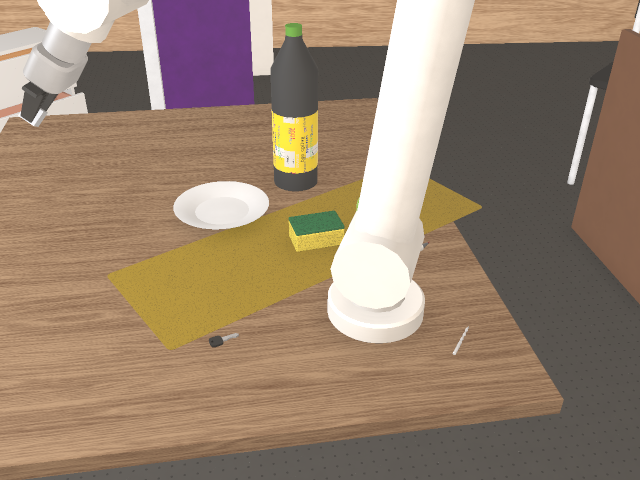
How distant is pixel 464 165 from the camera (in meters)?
2.949

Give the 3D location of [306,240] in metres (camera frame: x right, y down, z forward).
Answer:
(-0.023, 0.001, 1.118)

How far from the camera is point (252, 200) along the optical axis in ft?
4.115

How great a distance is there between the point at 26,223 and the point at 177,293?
1.214 feet

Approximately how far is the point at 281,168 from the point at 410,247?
464 millimetres

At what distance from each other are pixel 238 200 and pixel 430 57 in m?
0.617

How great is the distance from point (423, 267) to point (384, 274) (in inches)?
9.09

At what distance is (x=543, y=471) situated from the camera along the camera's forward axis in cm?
159.8

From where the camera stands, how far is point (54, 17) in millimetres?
840

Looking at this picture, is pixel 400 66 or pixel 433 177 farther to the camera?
pixel 433 177

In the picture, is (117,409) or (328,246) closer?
(117,409)

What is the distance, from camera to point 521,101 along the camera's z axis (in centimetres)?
359.1

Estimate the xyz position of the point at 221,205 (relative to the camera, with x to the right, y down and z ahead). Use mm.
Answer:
(-186, -65, 1248)

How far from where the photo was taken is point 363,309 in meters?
0.945

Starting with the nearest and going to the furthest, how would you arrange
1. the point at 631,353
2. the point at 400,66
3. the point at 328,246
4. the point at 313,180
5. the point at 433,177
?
1. the point at 400,66
2. the point at 328,246
3. the point at 313,180
4. the point at 631,353
5. the point at 433,177

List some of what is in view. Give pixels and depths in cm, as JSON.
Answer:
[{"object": "bottle", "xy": [294, 113], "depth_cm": 121.4}, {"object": "sponge", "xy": [316, 230], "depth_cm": 111.3}]

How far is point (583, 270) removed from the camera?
7.513 feet

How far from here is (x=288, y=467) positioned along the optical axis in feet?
5.256
